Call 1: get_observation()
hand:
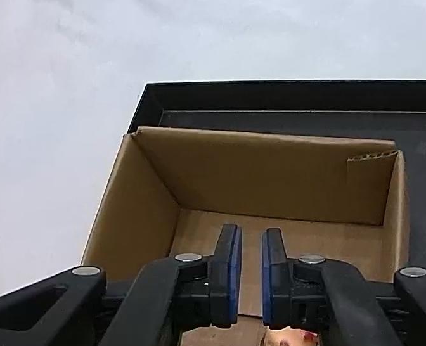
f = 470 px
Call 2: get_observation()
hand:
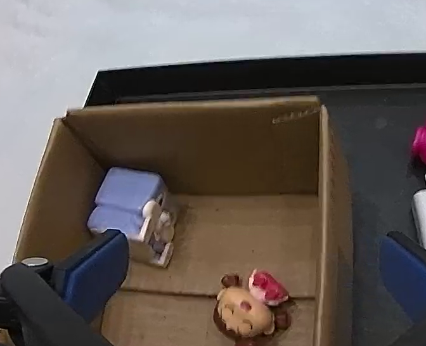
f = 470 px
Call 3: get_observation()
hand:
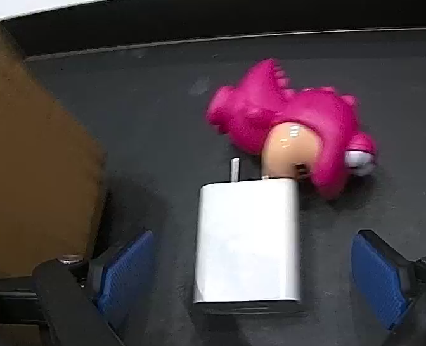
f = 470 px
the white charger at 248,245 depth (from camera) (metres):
0.168
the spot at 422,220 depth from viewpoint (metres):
0.171
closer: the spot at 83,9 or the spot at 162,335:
spot at 162,335
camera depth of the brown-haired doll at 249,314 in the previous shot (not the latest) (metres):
0.252
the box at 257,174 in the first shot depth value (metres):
0.285
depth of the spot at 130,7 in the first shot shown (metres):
0.520
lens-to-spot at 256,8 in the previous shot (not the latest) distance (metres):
0.423
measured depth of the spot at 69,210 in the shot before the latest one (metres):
0.270
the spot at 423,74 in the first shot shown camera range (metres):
0.361
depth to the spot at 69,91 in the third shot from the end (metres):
0.470
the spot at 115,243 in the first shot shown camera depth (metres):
0.274
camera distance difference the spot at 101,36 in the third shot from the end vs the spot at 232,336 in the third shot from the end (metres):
0.210
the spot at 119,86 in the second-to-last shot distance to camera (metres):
0.388
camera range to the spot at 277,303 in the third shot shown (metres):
0.159
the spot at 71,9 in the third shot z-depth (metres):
0.248
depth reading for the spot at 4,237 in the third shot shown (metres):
0.140
